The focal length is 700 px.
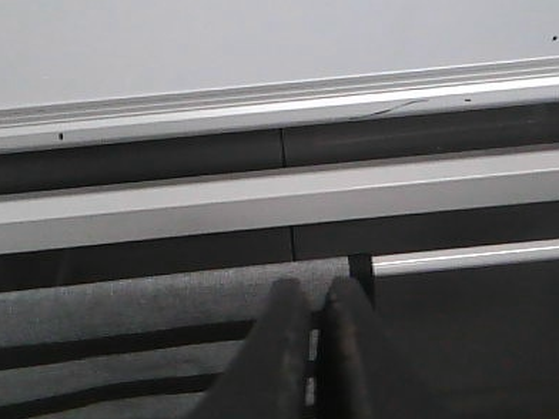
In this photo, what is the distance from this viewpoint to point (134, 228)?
32.0 centimetres

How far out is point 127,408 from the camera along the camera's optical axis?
0.406 meters

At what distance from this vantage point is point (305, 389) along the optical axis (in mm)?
86

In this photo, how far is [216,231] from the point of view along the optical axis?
323 mm

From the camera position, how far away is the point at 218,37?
0.867 ft

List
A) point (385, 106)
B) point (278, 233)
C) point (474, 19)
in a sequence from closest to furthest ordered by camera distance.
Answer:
point (474, 19) < point (385, 106) < point (278, 233)

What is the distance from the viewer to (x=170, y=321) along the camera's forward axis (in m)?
0.367

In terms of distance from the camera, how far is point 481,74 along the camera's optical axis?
10.92 inches

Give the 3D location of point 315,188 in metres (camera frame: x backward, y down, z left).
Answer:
(-0.311, -0.009, -0.016)

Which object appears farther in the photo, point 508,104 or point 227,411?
point 508,104

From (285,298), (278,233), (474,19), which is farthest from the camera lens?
(278,233)

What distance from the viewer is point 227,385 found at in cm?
8.3

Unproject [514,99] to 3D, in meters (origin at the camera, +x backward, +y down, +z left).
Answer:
(-0.282, -0.045, -0.096)

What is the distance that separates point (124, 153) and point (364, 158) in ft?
0.344

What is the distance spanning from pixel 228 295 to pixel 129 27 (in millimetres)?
151

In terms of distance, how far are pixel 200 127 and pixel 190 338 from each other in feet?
0.436

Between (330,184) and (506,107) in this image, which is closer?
(506,107)

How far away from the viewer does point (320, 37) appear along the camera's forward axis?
0.870 feet

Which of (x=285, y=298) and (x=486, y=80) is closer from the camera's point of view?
(x=285, y=298)

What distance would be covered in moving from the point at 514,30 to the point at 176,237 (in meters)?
0.176

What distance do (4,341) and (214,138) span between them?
0.160 m

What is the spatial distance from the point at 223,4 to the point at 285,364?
19.4 cm

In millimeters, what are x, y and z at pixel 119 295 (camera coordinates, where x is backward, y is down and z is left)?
(-355, 41, 78)
